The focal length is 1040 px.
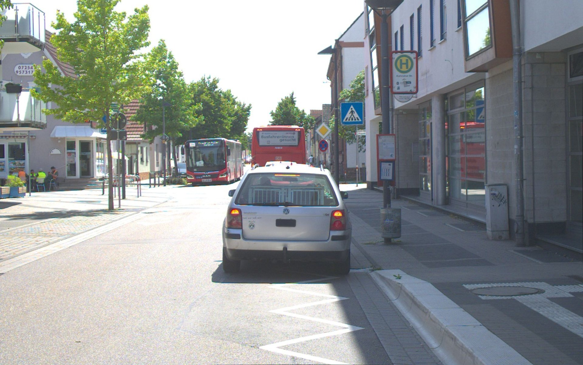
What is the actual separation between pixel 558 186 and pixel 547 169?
339mm

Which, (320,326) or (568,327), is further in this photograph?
(320,326)

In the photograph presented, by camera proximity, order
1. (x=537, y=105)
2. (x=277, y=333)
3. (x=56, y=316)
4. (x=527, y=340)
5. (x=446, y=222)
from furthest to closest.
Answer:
(x=446, y=222) → (x=537, y=105) → (x=56, y=316) → (x=277, y=333) → (x=527, y=340)

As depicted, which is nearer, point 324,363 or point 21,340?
point 324,363

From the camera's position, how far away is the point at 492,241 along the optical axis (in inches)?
711

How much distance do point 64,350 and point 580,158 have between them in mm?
10964

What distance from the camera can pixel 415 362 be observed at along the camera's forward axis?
8.07 metres

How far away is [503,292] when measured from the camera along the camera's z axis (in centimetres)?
1053

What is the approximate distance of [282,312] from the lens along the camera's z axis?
34.4 feet

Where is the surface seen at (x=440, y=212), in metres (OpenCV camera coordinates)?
(3.88, 0.86, 26.79)

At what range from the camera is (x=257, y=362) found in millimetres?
7865

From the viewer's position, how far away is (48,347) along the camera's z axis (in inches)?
335

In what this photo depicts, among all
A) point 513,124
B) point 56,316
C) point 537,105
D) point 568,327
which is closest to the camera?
point 568,327

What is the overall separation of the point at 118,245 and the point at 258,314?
901cm

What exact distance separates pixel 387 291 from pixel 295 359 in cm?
437

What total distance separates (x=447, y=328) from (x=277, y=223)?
4773 millimetres

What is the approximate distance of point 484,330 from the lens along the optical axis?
27.0 feet

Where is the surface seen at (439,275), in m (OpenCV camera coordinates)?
(1.87, 1.20, 13.01)

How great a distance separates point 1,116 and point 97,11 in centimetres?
572

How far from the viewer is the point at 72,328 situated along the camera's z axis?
9.50 m

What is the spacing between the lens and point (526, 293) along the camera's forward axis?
34.1 feet

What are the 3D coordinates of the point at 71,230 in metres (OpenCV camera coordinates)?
(-4.91, 1.16, 23.45)

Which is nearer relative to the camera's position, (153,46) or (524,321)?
(524,321)
